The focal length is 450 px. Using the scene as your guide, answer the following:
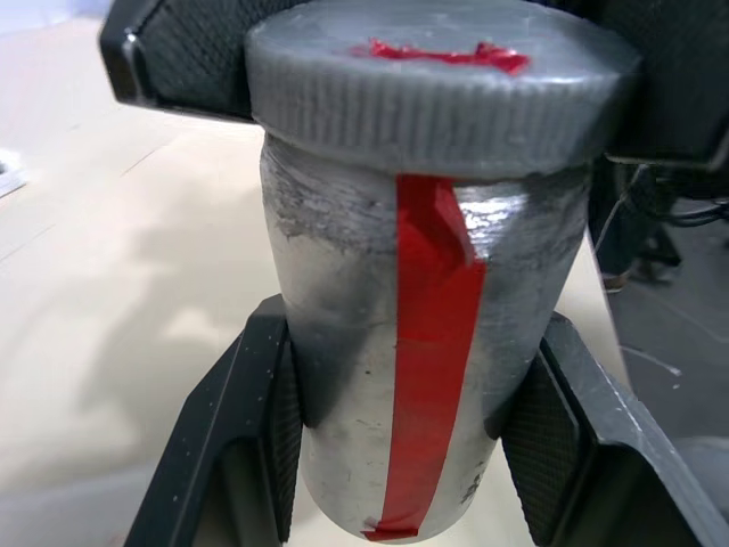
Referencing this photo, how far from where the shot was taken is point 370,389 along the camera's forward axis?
6.4 centimetres

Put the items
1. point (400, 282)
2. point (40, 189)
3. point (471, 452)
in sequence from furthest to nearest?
point (40, 189) → point (471, 452) → point (400, 282)

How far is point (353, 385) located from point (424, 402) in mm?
10

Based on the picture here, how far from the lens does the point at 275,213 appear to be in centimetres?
6.0

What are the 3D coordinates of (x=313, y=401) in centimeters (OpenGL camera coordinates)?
(-0.8, -2.1, -7.5)

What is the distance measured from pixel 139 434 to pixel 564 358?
0.193 metres

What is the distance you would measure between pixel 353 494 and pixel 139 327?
0.202 metres

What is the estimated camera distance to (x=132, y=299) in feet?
0.849

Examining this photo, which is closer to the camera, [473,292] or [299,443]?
[473,292]

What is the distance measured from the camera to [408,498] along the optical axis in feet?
0.262

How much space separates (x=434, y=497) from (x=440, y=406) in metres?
0.027

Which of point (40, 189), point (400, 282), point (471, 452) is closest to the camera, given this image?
point (400, 282)

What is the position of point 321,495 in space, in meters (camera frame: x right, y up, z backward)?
(-0.008, -0.045, -0.091)

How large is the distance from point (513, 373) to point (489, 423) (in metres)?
0.012

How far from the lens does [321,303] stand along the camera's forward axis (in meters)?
0.060

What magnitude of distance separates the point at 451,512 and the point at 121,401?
0.178 meters

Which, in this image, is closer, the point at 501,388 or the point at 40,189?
the point at 501,388

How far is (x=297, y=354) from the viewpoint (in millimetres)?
73

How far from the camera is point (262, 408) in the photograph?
0.198 feet

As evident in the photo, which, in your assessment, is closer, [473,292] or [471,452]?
[473,292]

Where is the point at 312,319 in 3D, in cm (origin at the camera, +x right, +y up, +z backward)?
(-0.7, -0.6, -6.3)

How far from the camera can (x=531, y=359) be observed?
0.068 metres

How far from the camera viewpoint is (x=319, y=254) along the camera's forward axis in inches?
2.23
